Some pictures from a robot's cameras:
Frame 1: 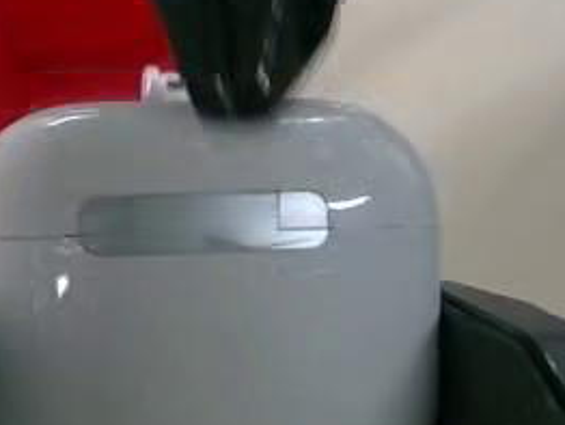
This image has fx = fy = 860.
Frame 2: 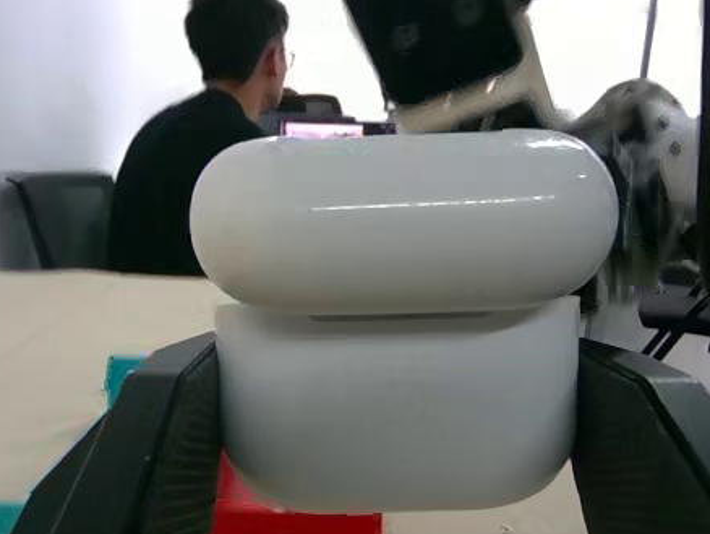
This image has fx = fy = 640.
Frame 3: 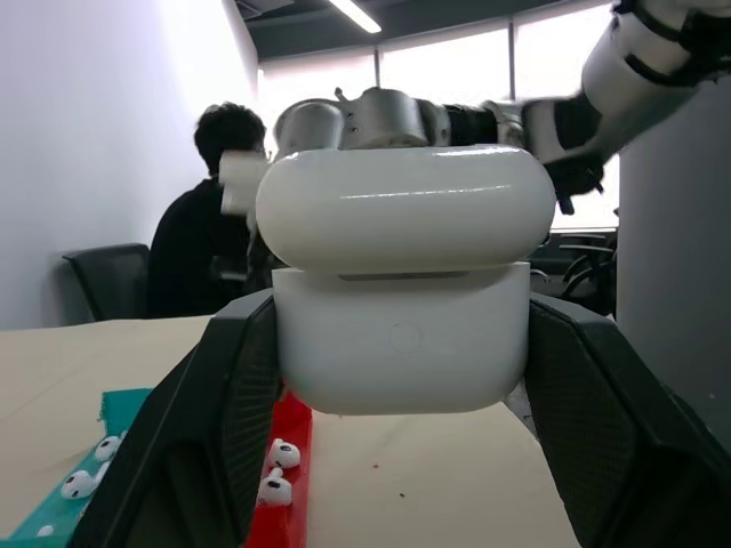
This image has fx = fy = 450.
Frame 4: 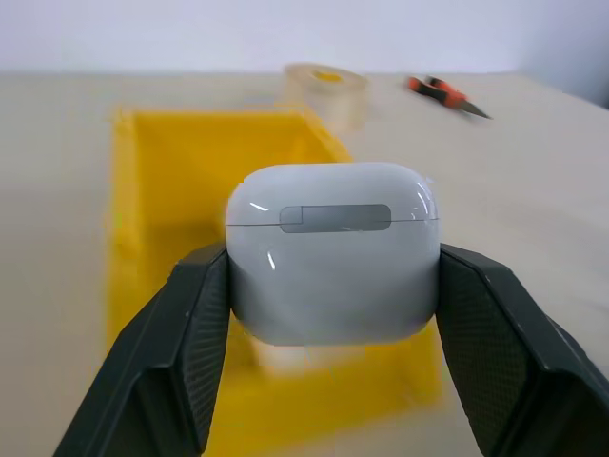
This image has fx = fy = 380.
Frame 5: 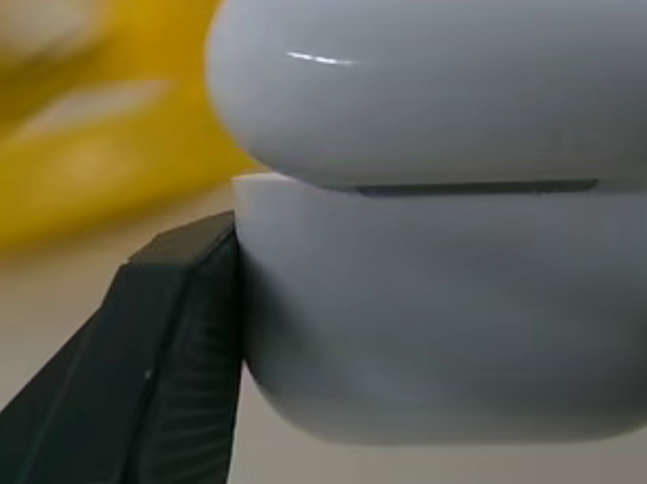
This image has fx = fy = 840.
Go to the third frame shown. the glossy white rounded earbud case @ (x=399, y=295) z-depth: 8.5 cm
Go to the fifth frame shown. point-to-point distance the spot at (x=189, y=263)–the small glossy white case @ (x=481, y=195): 2.9 cm
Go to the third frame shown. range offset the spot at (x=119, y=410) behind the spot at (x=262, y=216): 24.4 cm
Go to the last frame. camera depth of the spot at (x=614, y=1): 7.4 cm
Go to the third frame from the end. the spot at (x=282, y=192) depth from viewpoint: 8.0 cm
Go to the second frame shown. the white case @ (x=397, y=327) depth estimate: 8.5 cm
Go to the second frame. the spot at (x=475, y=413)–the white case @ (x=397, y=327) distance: 1.5 cm
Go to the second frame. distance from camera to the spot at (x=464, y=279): 7.9 cm
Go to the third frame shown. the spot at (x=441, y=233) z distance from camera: 7.7 cm
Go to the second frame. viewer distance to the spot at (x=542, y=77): 19.7 cm
